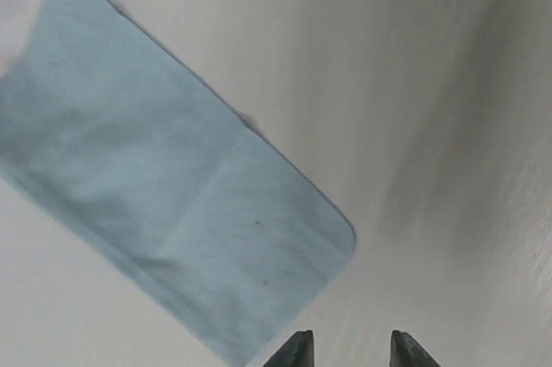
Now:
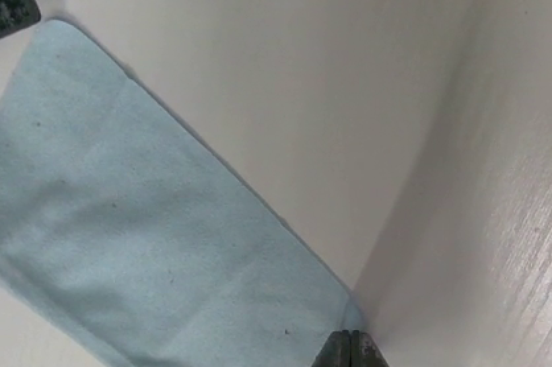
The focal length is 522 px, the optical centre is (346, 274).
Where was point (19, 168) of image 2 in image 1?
[39, 99]
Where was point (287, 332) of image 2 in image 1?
[256, 224]
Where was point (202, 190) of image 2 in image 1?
[182, 105]
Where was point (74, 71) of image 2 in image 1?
[78, 13]
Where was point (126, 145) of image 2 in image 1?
[121, 72]
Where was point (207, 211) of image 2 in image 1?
[187, 123]
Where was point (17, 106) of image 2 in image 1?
[36, 46]
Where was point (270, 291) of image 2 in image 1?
[240, 189]
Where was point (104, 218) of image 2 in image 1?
[107, 136]
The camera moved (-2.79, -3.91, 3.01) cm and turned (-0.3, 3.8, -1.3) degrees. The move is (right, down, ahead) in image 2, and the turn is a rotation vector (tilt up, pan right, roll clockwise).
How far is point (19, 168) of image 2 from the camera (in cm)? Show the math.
In image 1: (39, 99)
Lens distortion: small
Without the rotation = (39, 99) rotated by (0.3, -3.8, 1.3) degrees = (-6, 81)
Disparity in y = 81 - 168 = -87 px
Pixels from centre = 81 - 274 = -193 px
Depth = (focal length * move down - pixels from centre * move ahead) / disparity = (522 * (-3.91) - (-193) * 3.01) / (-87) = (-2041.02 - (-580.93)) / (-87) = -1460.09 / (-87) = 16.8 cm
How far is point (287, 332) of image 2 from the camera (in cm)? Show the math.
In image 1: (256, 224)
Lens distortion: small
Without the rotation = (256, 224) rotated by (0.3, -3.8, 1.3) degrees = (221, 218)
Disparity in y = 218 - 332 = -114 px
Pixels from centre = 218 - 274 = -56 px
Depth = (focal length * move down - pixels from centre * move ahead) / disparity = (522 * (-3.91) - (-56) * 3.01) / (-114) = (-2041.02 - (-168.56)) / (-114) = -1872.46 / (-114) = 16.4 cm
